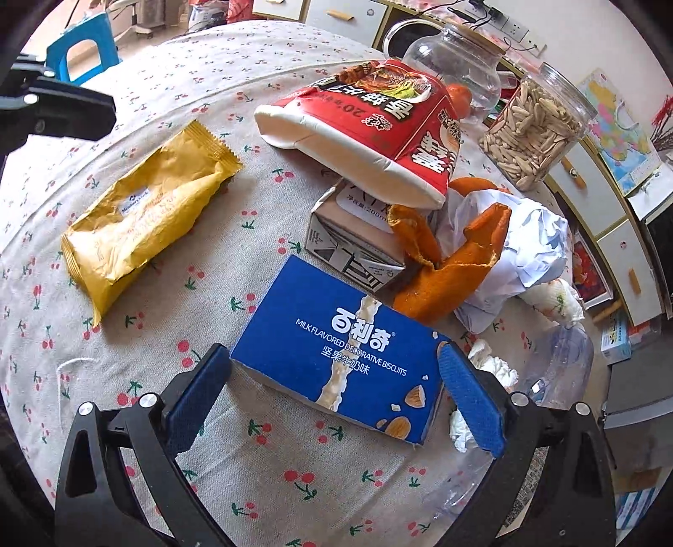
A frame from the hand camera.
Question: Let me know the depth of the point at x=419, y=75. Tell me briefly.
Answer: The point at x=419, y=75 sits 11.0 cm from the camera.

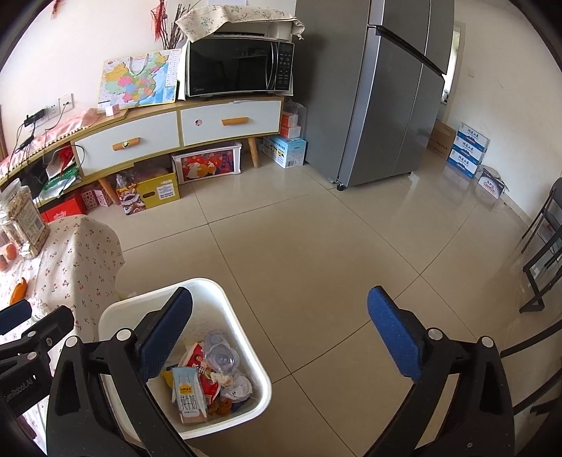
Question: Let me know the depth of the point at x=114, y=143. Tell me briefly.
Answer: The point at x=114, y=143 sits 62.6 cm from the camera.

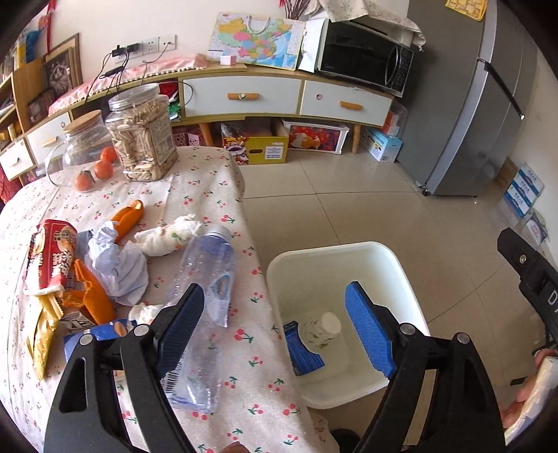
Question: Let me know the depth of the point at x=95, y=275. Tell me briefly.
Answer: The point at x=95, y=275 sits 14.8 cm from the camera.

